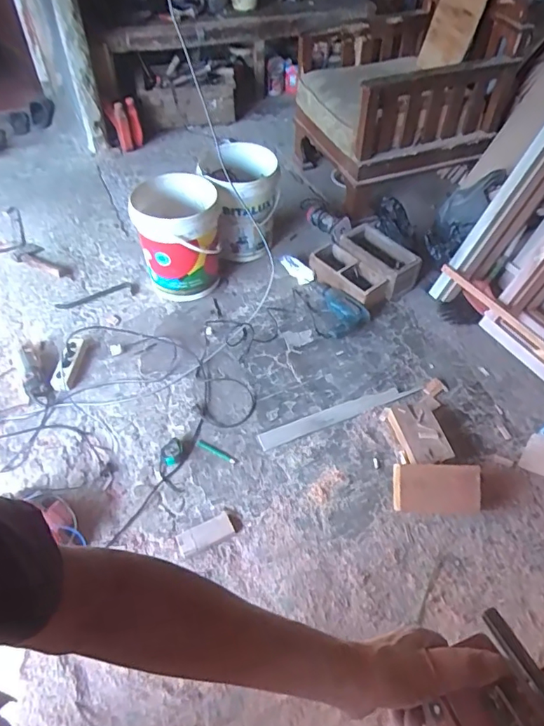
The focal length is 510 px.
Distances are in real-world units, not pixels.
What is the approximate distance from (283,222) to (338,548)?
5.107ft

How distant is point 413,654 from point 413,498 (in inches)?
38.46

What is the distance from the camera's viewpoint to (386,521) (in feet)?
4.50

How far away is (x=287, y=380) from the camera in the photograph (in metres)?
1.70

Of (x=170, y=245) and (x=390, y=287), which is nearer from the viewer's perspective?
(x=170, y=245)

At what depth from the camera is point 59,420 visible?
1.59m

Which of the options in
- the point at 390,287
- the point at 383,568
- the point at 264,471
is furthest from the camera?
the point at 390,287

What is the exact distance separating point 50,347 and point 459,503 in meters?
1.41

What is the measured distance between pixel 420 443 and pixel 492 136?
150.9 centimetres

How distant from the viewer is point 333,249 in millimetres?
2013

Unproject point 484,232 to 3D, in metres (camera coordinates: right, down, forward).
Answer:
(0.738, -0.451, 1.765)

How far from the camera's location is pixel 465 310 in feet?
6.17

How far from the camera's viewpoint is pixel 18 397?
5.452 feet

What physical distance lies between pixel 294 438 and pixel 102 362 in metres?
0.70

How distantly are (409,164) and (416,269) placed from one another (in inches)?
19.72

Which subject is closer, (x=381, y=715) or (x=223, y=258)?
(x=381, y=715)

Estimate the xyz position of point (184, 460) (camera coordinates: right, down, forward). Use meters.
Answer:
(-0.258, 0.284, 1.489)

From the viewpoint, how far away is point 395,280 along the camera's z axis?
6.275 ft

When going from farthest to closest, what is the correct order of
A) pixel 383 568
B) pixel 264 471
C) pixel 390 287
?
pixel 390 287
pixel 264 471
pixel 383 568

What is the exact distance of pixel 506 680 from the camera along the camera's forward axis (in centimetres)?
42.5

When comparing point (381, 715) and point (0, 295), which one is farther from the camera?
point (0, 295)

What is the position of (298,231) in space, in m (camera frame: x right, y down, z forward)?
(0.121, -0.591, 2.286)

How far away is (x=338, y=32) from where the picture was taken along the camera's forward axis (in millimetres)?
2267
